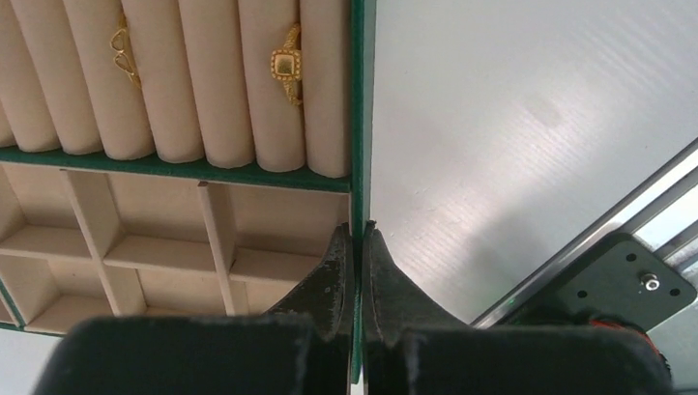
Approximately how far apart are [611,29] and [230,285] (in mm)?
232

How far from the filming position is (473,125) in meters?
0.255

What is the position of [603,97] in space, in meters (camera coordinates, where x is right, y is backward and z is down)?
(0.147, -0.233, -0.058)

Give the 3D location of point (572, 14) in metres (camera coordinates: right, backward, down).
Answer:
(0.122, -0.218, -0.100)

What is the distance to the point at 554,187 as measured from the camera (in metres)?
0.262

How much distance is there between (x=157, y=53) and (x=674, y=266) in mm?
320

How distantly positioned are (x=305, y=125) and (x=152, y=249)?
8.3cm

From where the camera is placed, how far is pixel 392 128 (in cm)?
26.6

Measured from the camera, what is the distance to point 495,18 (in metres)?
0.227

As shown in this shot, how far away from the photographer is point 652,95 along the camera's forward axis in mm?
228

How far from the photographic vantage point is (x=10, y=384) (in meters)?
0.484

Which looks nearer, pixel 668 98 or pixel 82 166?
pixel 82 166

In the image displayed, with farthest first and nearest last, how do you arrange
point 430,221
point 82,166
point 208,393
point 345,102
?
1. point 430,221
2. point 82,166
3. point 345,102
4. point 208,393

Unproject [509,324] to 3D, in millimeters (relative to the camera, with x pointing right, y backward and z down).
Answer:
(116, -299, 91)

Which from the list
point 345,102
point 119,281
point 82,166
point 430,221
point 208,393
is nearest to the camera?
point 208,393

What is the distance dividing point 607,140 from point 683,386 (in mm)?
209

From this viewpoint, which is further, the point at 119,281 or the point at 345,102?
the point at 119,281

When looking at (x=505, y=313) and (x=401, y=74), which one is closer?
(x=401, y=74)

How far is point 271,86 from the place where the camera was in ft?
0.362

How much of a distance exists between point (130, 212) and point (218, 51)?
0.267 ft

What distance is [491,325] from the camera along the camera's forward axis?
1.025ft

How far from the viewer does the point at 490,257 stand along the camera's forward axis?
293 millimetres

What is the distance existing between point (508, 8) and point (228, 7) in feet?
0.580
